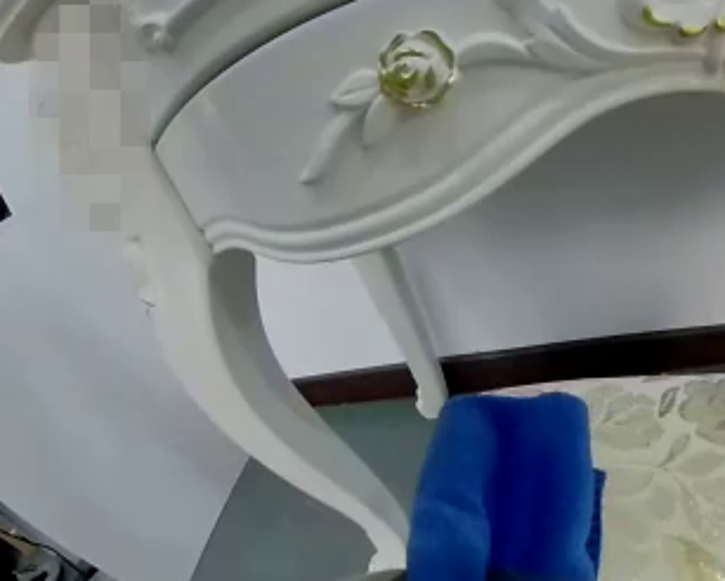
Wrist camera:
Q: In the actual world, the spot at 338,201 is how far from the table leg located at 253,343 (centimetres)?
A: 15.9 centimetres
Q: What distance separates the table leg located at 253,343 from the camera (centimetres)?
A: 27.9 centimetres
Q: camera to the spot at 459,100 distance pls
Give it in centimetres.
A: 12.8 centimetres
